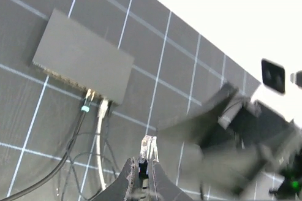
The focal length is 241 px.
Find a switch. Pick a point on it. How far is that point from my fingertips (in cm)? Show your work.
Where the fingertips would meet: at (143, 165), depth ≈ 14.9 cm
Switch: at (83, 55), depth ≈ 39.6 cm
Ahead = object depth - fingertip depth = 39.6 - 14.9 = 24.7 cm
Right of the fingertips ≈ -10.5 cm
Down from the fingertips ≈ -15.0 cm
Total distance = √(ahead² + right² + down²) = √(24.7² + (-10.5)² + (-15.0)²) = 30.7 cm
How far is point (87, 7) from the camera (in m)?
0.439
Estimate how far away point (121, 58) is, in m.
0.441
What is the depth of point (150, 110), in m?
0.503
